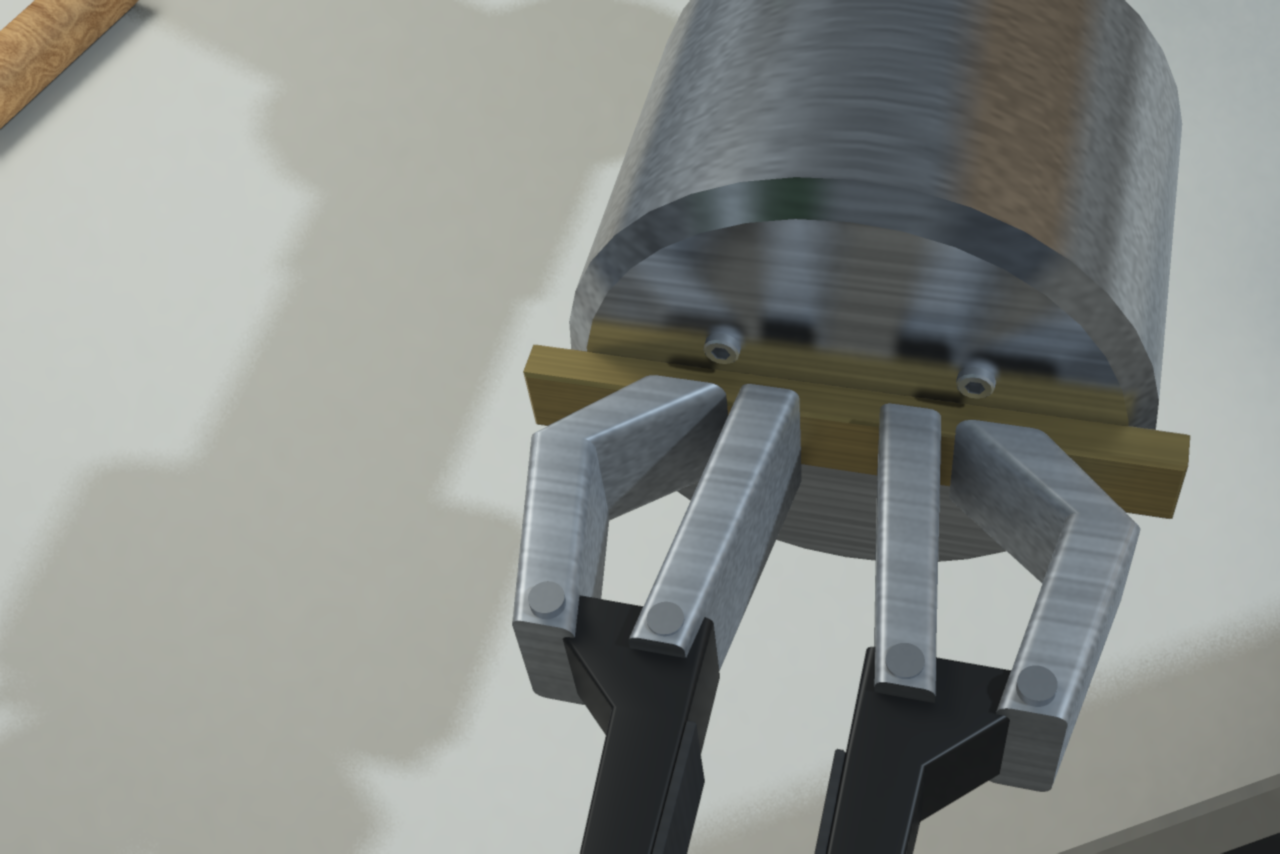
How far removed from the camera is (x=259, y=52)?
583 mm

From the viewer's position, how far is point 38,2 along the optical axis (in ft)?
1.951

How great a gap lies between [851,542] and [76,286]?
1.200 ft

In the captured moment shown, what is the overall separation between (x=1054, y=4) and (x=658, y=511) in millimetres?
222

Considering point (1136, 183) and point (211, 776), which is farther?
point (211, 776)

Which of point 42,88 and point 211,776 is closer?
point 211,776

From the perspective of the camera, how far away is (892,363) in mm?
211

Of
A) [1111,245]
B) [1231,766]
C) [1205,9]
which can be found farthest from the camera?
[1205,9]

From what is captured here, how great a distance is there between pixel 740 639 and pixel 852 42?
0.207m

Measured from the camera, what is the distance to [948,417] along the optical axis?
21.2 centimetres

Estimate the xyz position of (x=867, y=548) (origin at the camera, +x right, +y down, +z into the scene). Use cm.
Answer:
(3.5, 1.9, 24.8)

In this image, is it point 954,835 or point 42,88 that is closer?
point 954,835

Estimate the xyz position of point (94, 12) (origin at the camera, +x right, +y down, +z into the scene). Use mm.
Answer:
(-205, -155, 600)

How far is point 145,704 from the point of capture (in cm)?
42.3

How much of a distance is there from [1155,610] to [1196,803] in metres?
0.046

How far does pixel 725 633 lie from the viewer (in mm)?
208

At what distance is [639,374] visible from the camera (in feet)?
0.728

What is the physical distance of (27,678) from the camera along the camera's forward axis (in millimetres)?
439

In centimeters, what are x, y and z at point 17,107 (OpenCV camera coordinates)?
(-23.0, -11.8, 59.2)

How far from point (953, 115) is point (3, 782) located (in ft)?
1.086

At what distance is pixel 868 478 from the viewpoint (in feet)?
0.765

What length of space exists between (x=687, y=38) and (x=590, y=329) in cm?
4.6

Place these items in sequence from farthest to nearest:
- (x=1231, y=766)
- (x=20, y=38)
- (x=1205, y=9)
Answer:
(x=20, y=38) → (x=1205, y=9) → (x=1231, y=766)
